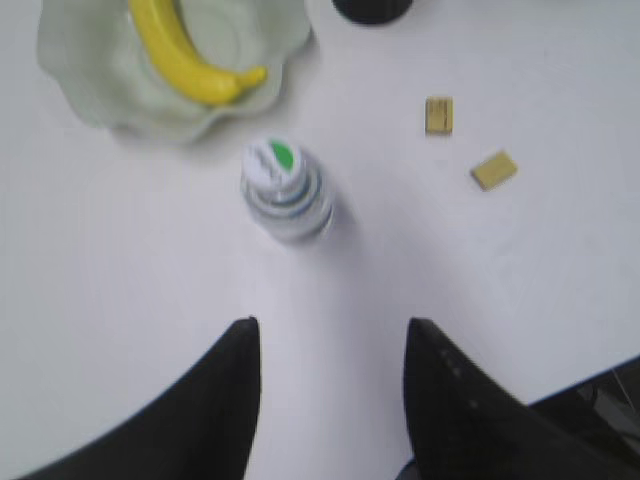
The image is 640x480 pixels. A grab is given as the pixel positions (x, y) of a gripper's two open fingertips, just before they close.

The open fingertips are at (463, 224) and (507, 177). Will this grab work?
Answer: No

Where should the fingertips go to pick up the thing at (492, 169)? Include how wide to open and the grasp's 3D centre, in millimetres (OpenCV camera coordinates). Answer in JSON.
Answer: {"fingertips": [[476, 151], [508, 193]], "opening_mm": 43, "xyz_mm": [142, -41, 407]}

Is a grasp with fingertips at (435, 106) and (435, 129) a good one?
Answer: No

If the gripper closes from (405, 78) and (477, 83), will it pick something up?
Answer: No

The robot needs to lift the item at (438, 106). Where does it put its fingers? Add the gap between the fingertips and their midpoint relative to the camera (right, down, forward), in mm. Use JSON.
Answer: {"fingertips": [[412, 117], [463, 117]], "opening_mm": 42, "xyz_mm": [99, -88, 415]}

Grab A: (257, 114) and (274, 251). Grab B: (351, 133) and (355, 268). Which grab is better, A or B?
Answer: A

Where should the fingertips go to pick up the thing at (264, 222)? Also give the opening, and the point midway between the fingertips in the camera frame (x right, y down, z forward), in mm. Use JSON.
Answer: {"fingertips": [[282, 239], [285, 122]], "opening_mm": 63, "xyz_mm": [-19, -22, 260]}

